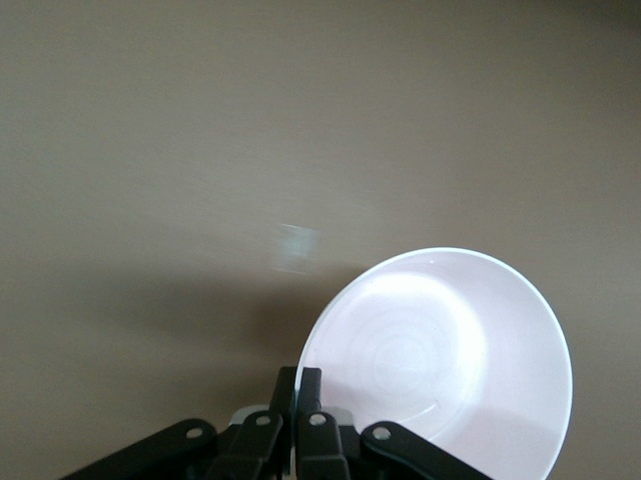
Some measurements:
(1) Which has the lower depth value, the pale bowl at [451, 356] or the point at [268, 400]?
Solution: The pale bowl at [451, 356].
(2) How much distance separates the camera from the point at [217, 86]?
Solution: 23.1 cm.
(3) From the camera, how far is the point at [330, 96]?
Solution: 23.9 cm.
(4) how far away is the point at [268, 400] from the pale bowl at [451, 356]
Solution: 11.6 cm.
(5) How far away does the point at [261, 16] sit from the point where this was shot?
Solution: 23.3 cm.
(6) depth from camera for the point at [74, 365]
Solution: 22.6 cm.
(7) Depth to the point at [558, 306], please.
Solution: 26.1 cm.
